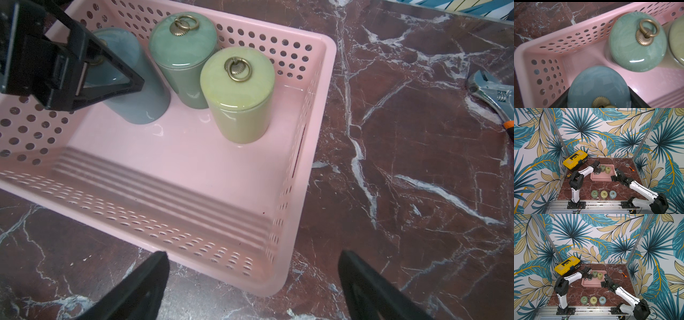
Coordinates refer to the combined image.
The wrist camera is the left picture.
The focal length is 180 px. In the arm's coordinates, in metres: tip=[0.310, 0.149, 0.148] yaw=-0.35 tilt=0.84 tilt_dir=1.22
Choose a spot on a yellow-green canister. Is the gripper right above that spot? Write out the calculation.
Yellow-green canister: pixel (238, 96)
Where the gripper would land: (253, 245)
Error right in the picture ~ -0.015 m
Error up in the picture ~ 0.129 m
Picture right, in the arm's axes = (cos(yaw), sin(yaw)) = (cos(-0.35), sin(-0.35)) = (0.939, -0.343)
Picture up, in the arm's axes = (-sin(yaw), cos(yaw)) = (0.343, 0.939)
Move = error right * picture right + error up * picture up = -0.015 * (0.939, -0.343) + 0.129 * (0.343, 0.939) = (0.030, 0.126) m
Target = tip + move = (0.310, 0.149) + (0.030, 0.126) = (0.340, 0.275) m
Distance to move = sqrt(0.030**2 + 0.126**2) = 0.130 m
Lined up (within 0.02 m)? 0.130 >= 0.02, so no
